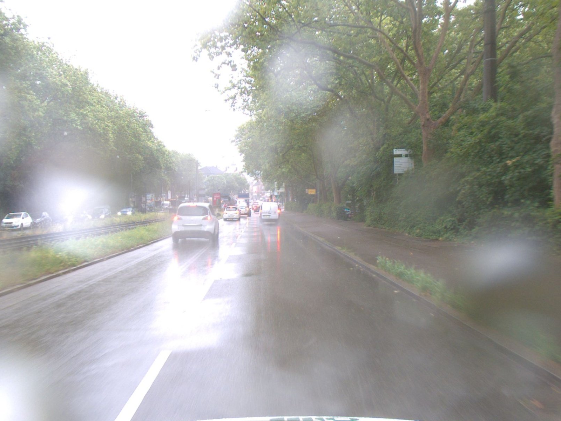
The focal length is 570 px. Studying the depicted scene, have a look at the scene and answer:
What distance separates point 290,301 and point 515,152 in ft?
29.6

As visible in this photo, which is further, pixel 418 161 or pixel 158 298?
pixel 418 161

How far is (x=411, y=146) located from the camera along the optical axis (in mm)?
27624

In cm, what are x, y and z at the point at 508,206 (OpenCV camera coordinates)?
(696, -11, 1722)

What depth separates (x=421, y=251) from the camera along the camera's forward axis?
16.7m

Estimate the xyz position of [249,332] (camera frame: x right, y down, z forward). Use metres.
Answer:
(-0.37, 1.39, 6.82)

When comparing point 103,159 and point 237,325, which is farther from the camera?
point 103,159

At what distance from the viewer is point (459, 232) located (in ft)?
67.9

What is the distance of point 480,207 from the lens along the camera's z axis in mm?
18943

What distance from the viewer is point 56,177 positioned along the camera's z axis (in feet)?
258

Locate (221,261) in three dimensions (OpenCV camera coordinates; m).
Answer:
(-1.64, 1.35, 15.76)

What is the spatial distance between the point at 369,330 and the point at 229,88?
4531 centimetres

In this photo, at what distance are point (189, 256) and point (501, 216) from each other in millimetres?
12444

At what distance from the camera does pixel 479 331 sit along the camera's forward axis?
22.5ft

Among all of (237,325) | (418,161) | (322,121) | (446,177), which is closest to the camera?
(237,325)

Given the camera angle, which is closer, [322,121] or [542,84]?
[542,84]

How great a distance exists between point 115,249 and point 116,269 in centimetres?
423

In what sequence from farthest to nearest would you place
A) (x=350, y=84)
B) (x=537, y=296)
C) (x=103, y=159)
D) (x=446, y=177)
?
(x=103, y=159)
(x=350, y=84)
(x=446, y=177)
(x=537, y=296)

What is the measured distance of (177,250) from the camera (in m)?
23.1

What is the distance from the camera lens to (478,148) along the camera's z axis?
16880 mm

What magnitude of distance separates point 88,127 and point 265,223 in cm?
2426

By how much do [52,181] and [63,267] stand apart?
226 ft

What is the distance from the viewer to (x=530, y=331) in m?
5.81
